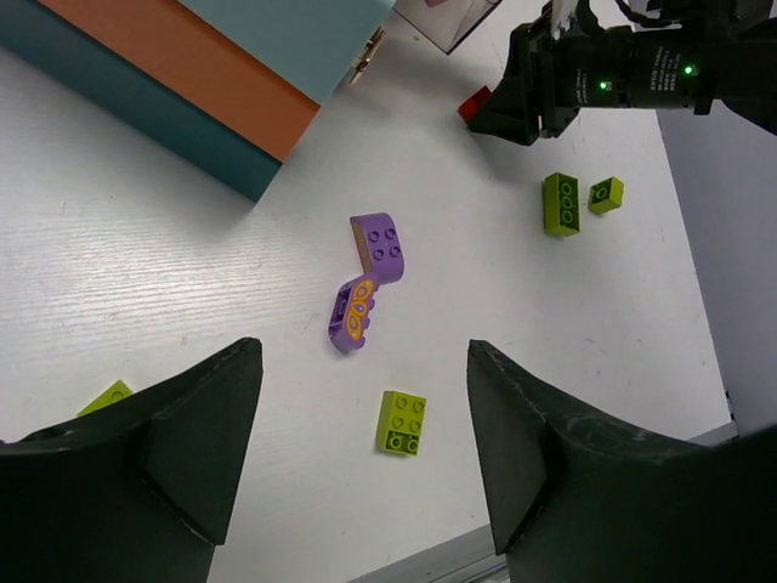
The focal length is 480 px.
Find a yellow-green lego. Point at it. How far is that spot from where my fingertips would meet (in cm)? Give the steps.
Where the fingertips would meet: pixel (362, 350), depth ≈ 14.9 cm
Yellow-green lego: pixel (402, 422), depth ≈ 38.7 cm
Ahead = object depth − fingertip depth = 38.7 − 14.9 = 23.8 cm
Right of the fingertips ≈ 2.4 cm
Down from the fingertips ≈ 8.5 cm
Distance = √(ahead² + right² + down²) = √(23.8² + 2.4² + 8.5²) = 25.4 cm
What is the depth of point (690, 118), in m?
0.674
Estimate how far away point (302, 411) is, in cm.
37.3
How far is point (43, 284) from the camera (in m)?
0.311
